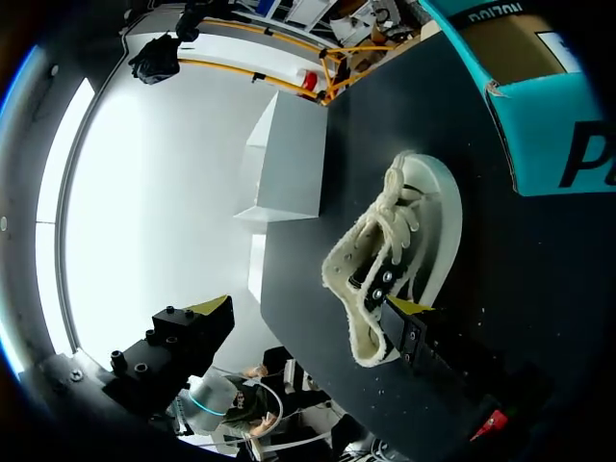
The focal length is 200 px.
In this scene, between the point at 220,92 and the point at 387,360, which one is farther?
the point at 220,92

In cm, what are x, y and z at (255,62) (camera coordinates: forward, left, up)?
(147.6, 54.4, 167.7)

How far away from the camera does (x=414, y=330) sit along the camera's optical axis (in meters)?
0.071

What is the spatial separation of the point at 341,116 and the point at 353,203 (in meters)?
0.220

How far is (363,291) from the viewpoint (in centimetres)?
16.4

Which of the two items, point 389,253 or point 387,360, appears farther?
point 387,360

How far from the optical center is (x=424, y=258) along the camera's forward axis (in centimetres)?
16.9

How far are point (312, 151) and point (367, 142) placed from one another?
0.492 ft

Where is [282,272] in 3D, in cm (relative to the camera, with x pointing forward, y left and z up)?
(59.9, 8.2, -13.2)

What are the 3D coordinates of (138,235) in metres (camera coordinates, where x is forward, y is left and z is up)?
(1.133, 1.297, -0.047)

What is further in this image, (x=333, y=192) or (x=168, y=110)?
(x=168, y=110)

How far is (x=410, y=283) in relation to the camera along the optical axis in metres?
0.173

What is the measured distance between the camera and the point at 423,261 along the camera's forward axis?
16.9 centimetres

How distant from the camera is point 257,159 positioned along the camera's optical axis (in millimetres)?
750

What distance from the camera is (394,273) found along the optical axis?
172 millimetres

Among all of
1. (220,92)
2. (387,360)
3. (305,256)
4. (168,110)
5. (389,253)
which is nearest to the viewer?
(389,253)

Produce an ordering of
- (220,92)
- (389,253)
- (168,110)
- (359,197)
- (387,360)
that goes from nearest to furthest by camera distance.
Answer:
(389,253)
(387,360)
(359,197)
(168,110)
(220,92)

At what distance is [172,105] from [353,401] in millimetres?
2027

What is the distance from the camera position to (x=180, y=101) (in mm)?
1197

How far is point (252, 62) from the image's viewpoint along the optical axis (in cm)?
146.6

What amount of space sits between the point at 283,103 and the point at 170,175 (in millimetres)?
1300

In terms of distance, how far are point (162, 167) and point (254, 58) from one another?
1.371 m

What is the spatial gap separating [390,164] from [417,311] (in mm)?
251
